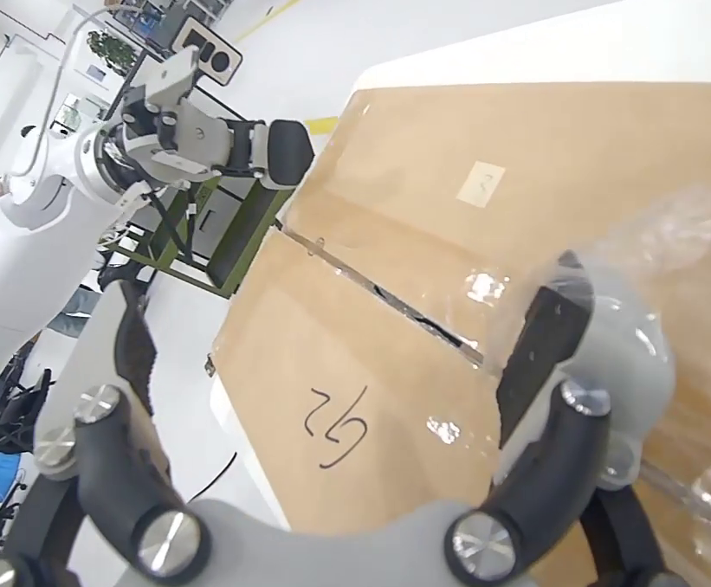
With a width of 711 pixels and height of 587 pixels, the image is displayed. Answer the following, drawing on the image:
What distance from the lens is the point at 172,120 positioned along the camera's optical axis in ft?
0.865

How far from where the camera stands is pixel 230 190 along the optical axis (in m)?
1.824

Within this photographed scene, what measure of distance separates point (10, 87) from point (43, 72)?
0.460 m

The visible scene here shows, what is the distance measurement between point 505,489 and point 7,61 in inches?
287.52

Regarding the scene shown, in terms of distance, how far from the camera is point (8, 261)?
31.6 centimetres

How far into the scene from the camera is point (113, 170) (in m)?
0.312

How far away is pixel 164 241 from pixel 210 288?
0.872ft

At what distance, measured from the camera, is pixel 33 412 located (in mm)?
2831

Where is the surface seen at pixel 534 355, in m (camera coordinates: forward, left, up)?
(0.092, -0.038, -0.014)

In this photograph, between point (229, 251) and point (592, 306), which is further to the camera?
point (229, 251)

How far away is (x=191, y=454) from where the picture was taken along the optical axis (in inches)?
73.80

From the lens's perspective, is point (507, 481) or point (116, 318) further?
point (116, 318)

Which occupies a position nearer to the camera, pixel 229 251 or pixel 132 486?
pixel 132 486

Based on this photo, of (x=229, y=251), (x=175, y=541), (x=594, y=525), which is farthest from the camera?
(x=229, y=251)

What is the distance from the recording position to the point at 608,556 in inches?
2.96

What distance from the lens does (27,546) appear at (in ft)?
0.217

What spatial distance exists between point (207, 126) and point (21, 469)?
4.547m

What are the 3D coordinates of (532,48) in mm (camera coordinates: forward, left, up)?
(406, -183, 254)

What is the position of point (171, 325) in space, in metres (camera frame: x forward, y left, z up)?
(2.579, 1.180, -0.206)

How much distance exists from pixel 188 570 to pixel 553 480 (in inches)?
2.21

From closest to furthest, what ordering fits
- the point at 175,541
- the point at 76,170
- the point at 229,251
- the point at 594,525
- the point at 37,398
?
the point at 175,541, the point at 594,525, the point at 76,170, the point at 229,251, the point at 37,398

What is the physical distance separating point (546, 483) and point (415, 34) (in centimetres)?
215.6

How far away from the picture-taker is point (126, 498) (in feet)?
0.214
